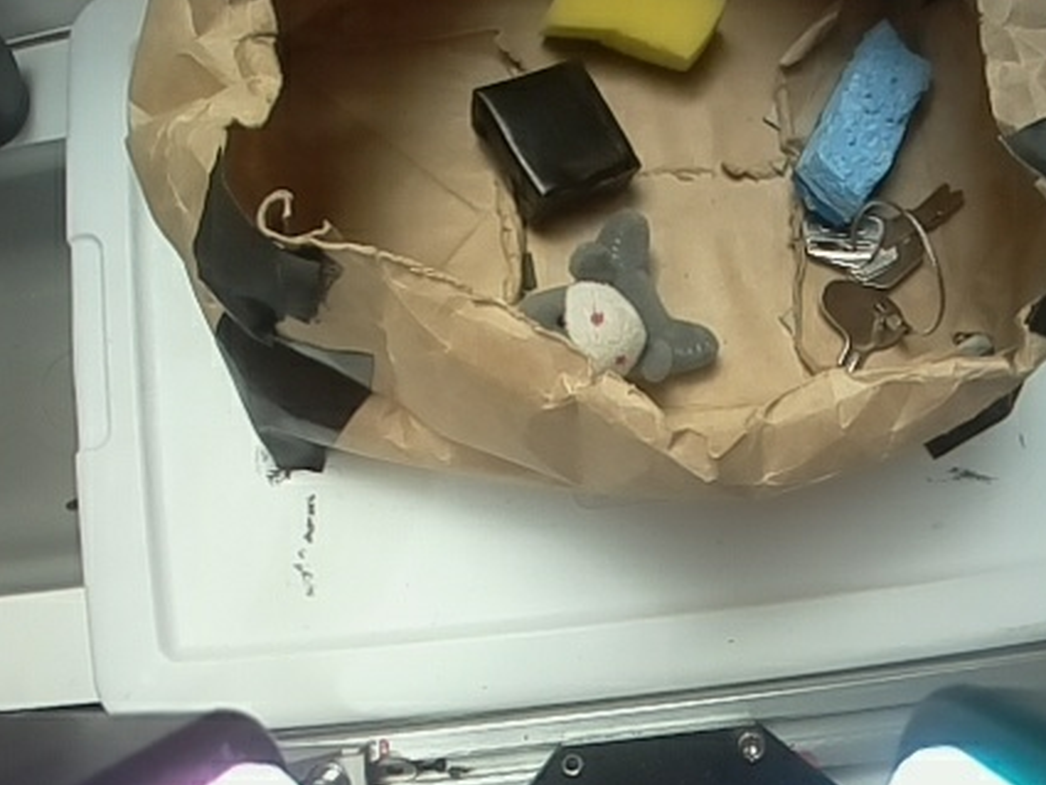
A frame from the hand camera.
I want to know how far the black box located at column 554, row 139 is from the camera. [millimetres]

about 273mm

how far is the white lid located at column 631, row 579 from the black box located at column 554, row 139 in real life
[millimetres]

about 154mm

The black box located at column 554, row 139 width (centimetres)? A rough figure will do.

about 4cm

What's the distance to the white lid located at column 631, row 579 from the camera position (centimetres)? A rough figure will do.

about 29cm

